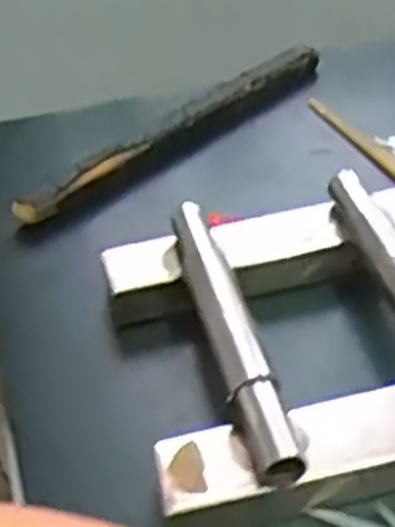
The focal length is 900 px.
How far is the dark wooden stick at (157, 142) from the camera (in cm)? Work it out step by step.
Endpoints: (14, 216), (315, 52)
Physical span ~ 23.4 cm
Apparent span = sqrt((315 - 14)**2 + (216 - 52)**2) = 343 px
Distance from the camera = focal length * physical span / apparent span = 900 * 23.4 / 343 = 61.4 cm
